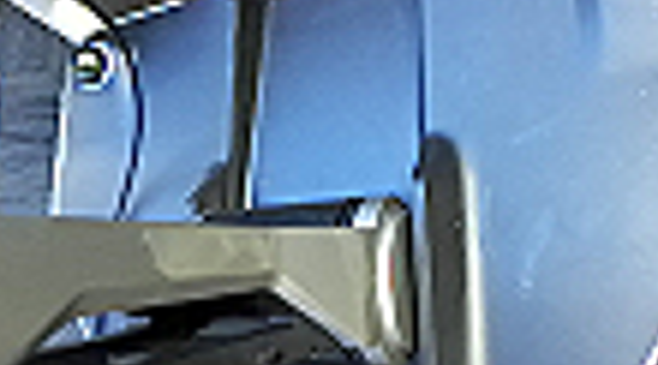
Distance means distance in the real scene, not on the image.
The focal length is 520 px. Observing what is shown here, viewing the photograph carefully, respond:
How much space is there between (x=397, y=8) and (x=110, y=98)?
30.9 cm

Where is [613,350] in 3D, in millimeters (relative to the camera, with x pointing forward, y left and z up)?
(338, -198, -116)

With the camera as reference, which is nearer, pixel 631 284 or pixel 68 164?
pixel 631 284

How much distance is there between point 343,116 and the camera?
1.596ft

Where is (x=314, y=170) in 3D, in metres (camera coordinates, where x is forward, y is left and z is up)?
(0.486, 0.012, 0.010)

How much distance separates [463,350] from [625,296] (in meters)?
0.12

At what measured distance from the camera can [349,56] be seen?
500 mm

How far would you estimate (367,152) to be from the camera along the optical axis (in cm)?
46.7

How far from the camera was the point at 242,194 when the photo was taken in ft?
1.67

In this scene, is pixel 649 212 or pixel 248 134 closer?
pixel 649 212

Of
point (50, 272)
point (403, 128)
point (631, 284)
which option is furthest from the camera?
point (403, 128)

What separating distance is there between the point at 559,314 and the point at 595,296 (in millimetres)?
28

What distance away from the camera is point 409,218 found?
39.0 cm

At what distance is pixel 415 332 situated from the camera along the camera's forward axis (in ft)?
1.23

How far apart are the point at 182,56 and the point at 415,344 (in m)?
0.36

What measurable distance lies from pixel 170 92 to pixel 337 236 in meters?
0.30

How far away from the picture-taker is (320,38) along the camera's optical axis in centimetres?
51.9

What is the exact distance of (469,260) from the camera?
38.5 centimetres

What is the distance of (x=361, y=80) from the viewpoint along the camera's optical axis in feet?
1.60

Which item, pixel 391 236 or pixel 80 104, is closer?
pixel 391 236

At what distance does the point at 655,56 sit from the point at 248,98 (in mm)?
352

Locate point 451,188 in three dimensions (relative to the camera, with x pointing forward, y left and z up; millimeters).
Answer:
(399, -96, -5)

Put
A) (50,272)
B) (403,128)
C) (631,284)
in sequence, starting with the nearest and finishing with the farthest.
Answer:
1. (50,272)
2. (631,284)
3. (403,128)
